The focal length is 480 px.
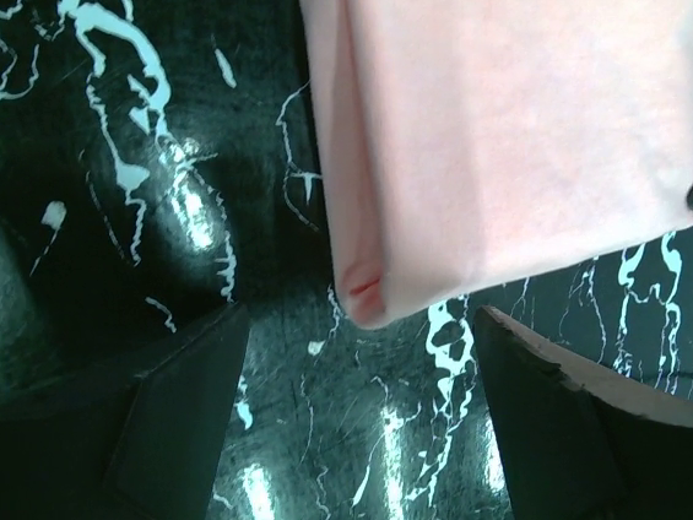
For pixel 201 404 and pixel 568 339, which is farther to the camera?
pixel 568 339

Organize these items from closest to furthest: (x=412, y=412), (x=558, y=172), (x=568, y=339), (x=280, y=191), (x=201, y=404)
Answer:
(x=201, y=404), (x=280, y=191), (x=558, y=172), (x=412, y=412), (x=568, y=339)

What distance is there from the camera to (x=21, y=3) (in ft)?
0.362

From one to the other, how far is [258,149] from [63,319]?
71 mm

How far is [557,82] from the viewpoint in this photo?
0.552 feet

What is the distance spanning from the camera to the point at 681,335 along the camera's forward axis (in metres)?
0.306

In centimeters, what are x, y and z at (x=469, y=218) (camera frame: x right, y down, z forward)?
(4.0, -1.3, 15.6)

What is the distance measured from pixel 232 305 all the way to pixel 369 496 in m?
0.115

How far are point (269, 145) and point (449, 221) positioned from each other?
0.061m

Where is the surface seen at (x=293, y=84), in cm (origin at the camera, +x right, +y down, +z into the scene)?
(-1.6, -5.3, 14.4)

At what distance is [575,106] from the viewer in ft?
0.575

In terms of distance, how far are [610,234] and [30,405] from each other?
20.3cm

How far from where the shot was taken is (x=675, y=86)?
0.202 m

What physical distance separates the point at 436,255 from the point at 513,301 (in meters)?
0.083

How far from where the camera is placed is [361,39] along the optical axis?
0.130m

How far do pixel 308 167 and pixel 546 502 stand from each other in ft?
0.365

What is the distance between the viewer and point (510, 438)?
0.371ft

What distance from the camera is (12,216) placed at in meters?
0.120

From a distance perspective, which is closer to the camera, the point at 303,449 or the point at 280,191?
the point at 280,191

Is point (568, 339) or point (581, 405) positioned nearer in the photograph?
point (581, 405)

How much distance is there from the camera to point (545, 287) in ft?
0.739

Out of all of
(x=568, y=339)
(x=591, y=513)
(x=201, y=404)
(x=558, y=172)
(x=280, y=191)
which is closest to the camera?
(x=591, y=513)

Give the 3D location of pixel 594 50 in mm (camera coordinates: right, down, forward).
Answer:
(93, -79, 175)
